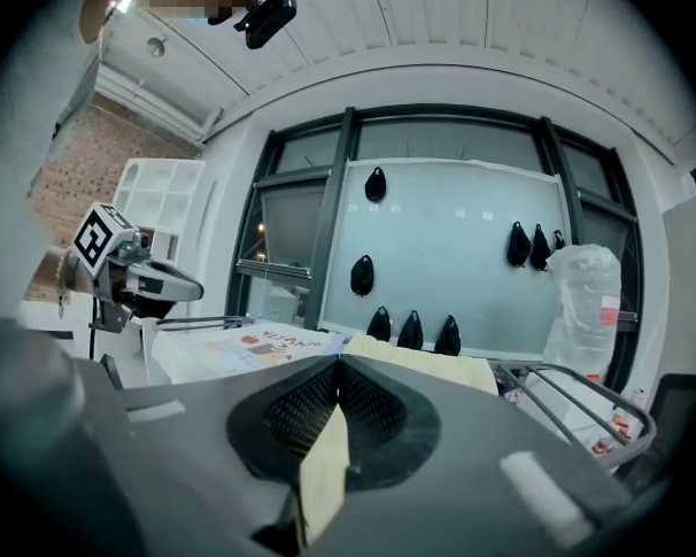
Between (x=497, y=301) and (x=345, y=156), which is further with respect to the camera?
(x=345, y=156)

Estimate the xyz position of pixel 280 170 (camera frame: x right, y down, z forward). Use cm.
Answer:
(-69.5, -112.4, 154.3)

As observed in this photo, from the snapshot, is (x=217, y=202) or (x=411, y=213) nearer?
(x=411, y=213)

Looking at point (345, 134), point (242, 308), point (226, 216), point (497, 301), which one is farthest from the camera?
point (242, 308)

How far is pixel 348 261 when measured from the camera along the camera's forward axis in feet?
3.770

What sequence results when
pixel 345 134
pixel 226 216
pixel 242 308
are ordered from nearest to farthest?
pixel 345 134, pixel 226 216, pixel 242 308

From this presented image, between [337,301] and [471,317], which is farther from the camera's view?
[337,301]

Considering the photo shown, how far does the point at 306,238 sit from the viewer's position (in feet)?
4.634

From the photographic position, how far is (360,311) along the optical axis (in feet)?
3.626

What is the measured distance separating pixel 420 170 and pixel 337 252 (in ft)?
2.665

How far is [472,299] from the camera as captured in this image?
2.916ft

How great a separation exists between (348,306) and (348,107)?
1.658 m

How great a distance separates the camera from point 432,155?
104.8 centimetres

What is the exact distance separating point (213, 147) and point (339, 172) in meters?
1.874

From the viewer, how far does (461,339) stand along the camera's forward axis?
2.939 ft

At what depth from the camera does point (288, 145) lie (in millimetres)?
1535

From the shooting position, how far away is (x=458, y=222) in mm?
929

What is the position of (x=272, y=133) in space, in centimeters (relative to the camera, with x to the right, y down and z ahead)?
(-80.3, -156.2, 142.5)

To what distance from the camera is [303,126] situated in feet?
4.422

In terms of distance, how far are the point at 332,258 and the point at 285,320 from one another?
74.2 centimetres

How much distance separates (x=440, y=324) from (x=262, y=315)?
1.490m

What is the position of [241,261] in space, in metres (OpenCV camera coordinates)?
(-0.964, -0.149, 1.414)

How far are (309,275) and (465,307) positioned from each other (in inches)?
38.99
